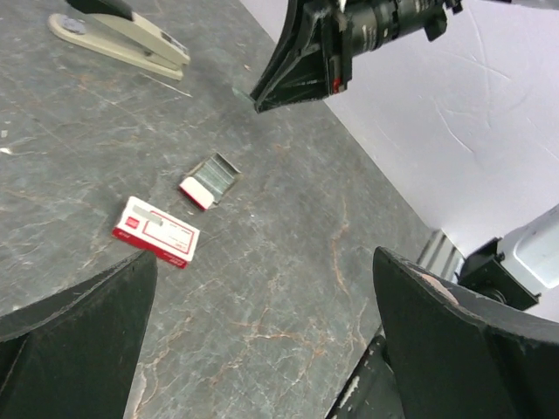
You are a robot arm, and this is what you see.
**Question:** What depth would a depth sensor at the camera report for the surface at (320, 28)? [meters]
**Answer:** About 0.341m.

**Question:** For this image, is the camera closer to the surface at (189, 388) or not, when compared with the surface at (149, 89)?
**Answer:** yep

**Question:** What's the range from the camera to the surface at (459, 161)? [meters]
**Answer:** About 0.699m from the camera.

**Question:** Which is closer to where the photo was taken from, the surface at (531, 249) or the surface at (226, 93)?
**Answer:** The surface at (531, 249), it seems.

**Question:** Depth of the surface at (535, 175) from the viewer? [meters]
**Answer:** 0.647m from the camera.

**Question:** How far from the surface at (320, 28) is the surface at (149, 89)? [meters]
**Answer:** My estimate is 0.211m.

